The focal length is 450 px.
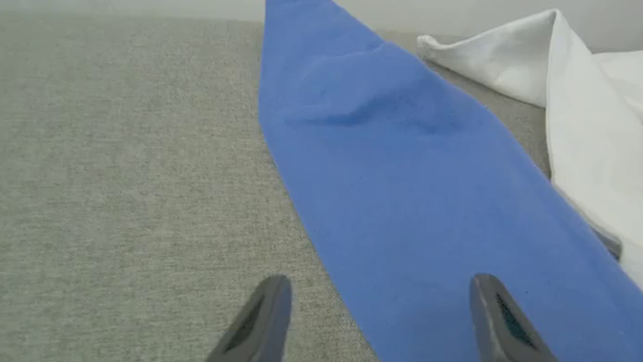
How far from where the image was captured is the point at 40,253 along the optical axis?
0.178 m

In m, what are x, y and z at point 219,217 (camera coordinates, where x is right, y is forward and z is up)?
(-0.041, 0.193, -0.016)

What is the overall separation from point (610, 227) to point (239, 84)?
0.213 meters

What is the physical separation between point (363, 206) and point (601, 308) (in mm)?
100

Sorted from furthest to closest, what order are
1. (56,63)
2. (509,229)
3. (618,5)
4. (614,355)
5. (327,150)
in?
(618,5) → (56,63) → (327,150) → (509,229) → (614,355)

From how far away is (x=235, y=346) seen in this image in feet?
0.280

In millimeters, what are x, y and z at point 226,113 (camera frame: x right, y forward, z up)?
(-49, 253, 34)

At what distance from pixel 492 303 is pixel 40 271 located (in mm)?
157

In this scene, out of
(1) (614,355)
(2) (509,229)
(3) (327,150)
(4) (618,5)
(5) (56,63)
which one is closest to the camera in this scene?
(1) (614,355)

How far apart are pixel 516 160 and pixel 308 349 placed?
125 millimetres

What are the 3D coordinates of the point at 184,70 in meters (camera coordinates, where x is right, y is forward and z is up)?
(-0.079, 0.289, 0.063)

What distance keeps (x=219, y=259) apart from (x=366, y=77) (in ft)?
0.391

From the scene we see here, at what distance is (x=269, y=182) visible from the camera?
21.1 cm

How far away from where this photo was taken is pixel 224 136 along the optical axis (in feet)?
0.776

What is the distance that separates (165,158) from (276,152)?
0.049 m

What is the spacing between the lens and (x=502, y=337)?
0.078 m

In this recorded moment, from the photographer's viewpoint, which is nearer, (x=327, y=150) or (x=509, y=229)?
(x=509, y=229)

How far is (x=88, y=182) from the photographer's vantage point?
207mm

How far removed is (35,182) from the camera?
0.677 ft

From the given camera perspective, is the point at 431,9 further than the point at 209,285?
Yes

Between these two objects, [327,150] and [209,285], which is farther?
[327,150]

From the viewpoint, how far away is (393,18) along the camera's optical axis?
1.601ft

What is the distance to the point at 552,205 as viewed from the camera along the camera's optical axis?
0.181m
